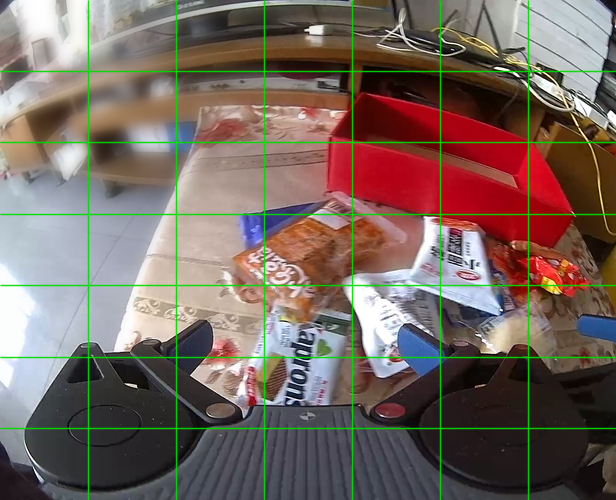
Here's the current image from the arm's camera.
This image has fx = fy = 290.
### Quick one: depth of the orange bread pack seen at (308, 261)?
21.4 centimeters

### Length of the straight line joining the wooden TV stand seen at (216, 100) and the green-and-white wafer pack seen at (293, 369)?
45.7 centimeters

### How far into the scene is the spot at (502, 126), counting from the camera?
54.7 centimeters

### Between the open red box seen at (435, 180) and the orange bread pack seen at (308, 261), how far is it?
14.8 centimeters

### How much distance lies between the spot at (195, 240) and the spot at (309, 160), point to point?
18.0 centimeters

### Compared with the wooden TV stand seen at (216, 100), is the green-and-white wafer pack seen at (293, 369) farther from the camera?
no

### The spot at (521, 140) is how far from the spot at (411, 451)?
45.3 centimeters

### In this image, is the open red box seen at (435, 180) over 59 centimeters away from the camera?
no

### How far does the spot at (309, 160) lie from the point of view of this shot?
35.5 centimeters

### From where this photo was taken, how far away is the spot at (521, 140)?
31.2 centimeters

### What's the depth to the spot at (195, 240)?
26.3 centimeters

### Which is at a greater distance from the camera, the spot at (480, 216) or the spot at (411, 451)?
the spot at (480, 216)

